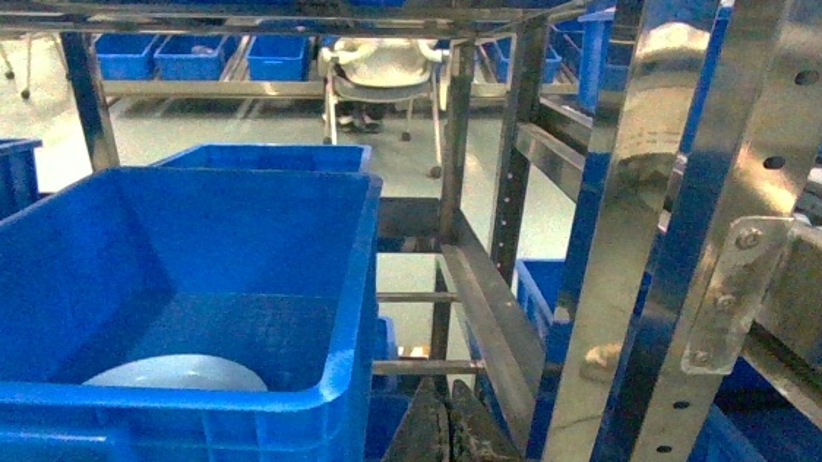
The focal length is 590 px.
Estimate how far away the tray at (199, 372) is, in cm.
56.2
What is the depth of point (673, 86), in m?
0.30
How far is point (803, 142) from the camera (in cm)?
33.8
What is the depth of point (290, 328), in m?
0.69
